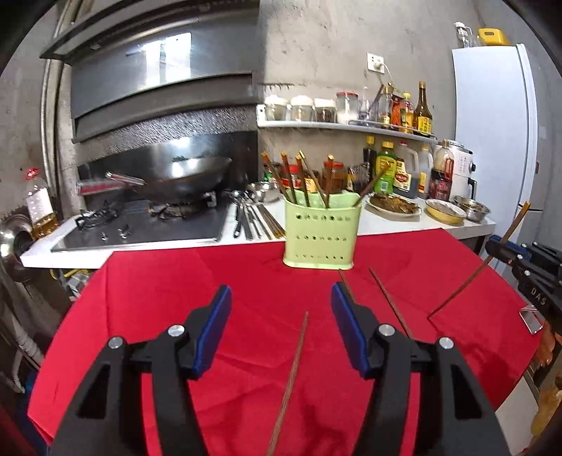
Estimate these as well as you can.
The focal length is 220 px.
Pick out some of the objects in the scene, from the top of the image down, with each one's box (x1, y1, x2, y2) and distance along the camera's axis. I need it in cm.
glass jar: [336, 92, 359, 125]; 67.5 cm
glass jar: [290, 95, 314, 122]; 66.9 cm
glass jar: [264, 95, 288, 121]; 66.7 cm
glass jar: [314, 98, 336, 122]; 68.1 cm
glass jar: [321, 161, 346, 194]; 82.2 cm
stainless steel bowl: [246, 182, 280, 203]; 75.7 cm
light green plastic basket: [283, 190, 361, 270]; 39.2 cm
plate of food: [367, 193, 422, 218]; 67.3 cm

